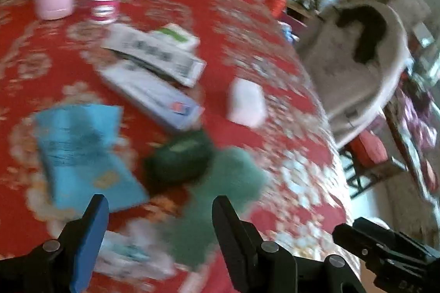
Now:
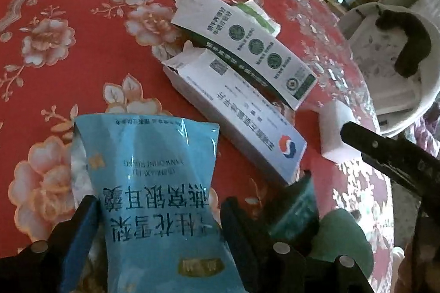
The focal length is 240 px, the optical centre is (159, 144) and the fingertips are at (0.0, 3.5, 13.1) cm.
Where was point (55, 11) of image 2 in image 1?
[39, 48]
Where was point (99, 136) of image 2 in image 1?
[48, 116]
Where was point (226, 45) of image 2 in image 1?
[135, 54]
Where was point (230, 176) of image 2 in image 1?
[139, 130]
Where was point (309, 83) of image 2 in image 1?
[194, 66]
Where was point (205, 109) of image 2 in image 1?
[121, 92]
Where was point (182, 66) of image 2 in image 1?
[106, 70]
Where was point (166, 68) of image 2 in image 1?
[98, 73]
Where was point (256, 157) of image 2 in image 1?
[157, 118]
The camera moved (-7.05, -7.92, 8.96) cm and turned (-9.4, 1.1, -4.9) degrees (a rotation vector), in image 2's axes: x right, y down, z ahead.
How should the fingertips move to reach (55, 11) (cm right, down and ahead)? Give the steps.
In image 1: (39, 48)
Lens distortion: too large to triangulate
Depth by eye ~ 16.7 cm
Right of the camera ~ -8.8 cm
Down from the camera ~ -11.3 cm
From the fingertips = (right, down, depth) - fingertips = (-8.8, -11.3, 16.7) - (0.0, 3.5, 13.1) = (-8.8, -14.8, 3.6) cm
If I closed now, would that point be between the fingertips? no
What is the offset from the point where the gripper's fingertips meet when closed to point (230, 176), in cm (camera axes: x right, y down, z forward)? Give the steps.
In image 1: (139, 130)
Lens distortion: small
Without the rotation = (139, 130) rotated by (9.4, -1.1, 4.9) degrees = (137, 88)
Parallax in x = 137 - 230 = -93 px
Pixels from centre = 137 - 159 = -22 px
Depth = (focal length * move right - pixels from centre * move ahead) / parallax = (240 * (-7.05) - (-22) * 8.96) / (-93) = (-1692 - (-197.12)) / (-93) = -1494.88 / (-93) = 16.1 cm
Right of the camera ~ 4.9 cm
Down from the camera ~ 2.2 cm
From the fingertips = (right, down, depth) - fingertips = (4.9, 2.2, 16.1) - (0.0, 3.5, 13.1) = (4.9, -1.3, 3.0) cm
If I closed now, would that point be between the fingertips? no
